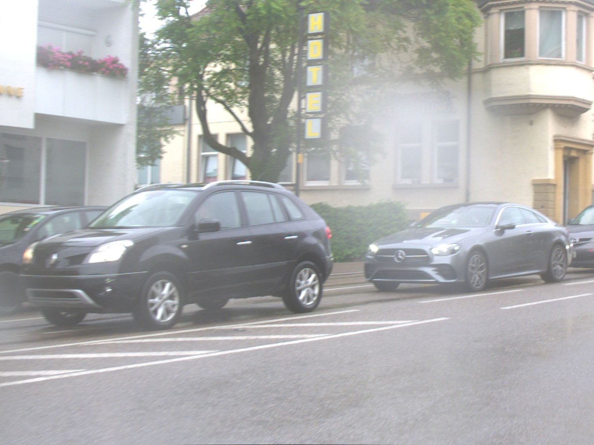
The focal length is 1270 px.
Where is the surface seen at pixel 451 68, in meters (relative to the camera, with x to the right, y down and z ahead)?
(4.57, -4.52, 37.67)

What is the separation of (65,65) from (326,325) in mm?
18643

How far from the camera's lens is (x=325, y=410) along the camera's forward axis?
8.71 metres

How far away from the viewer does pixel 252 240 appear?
15209 millimetres

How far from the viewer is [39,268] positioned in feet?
46.5

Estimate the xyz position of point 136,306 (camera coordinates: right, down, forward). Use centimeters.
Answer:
(-179, 93, 1415)

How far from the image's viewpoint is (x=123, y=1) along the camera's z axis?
108 ft

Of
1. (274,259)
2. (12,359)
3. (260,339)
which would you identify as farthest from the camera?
(274,259)

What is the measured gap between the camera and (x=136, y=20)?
3293 cm

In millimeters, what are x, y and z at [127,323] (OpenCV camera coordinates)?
(-1952, 1167, 14665)

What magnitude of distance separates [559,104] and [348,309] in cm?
2385

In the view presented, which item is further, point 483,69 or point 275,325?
point 483,69

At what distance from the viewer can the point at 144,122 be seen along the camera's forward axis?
32898 millimetres

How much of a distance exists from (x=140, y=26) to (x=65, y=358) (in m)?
22.9

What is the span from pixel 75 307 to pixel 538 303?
6.37 m

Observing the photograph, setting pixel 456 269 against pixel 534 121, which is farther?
pixel 534 121

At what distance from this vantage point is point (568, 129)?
38524mm

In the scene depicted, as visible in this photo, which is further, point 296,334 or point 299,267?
point 299,267

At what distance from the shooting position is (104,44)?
33691 millimetres

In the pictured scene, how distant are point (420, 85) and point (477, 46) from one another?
6684mm

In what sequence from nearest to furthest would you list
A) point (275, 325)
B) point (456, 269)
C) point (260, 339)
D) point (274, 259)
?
point (260, 339) → point (275, 325) → point (274, 259) → point (456, 269)

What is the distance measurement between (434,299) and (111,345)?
265 inches

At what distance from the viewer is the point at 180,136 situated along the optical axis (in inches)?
1895
